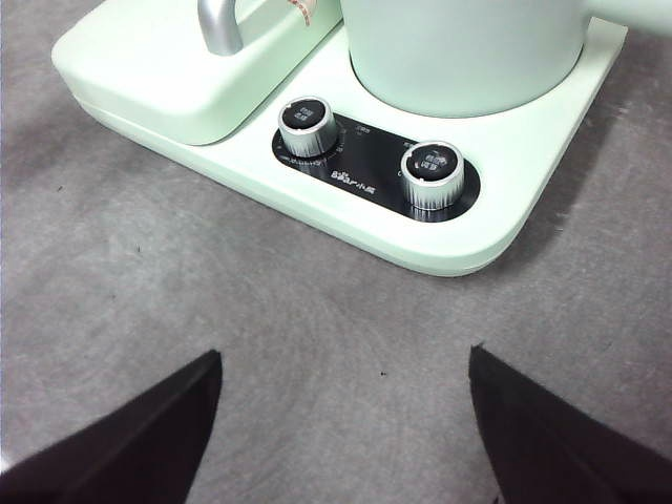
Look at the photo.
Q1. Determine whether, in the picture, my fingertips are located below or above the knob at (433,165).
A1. Below.

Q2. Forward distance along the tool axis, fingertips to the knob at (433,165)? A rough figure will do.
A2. Approx. 6 in.

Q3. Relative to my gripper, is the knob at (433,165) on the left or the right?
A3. Right.

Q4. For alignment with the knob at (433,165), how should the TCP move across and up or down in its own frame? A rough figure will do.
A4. 2 in right; 1 in up.

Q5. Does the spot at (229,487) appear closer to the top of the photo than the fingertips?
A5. No.

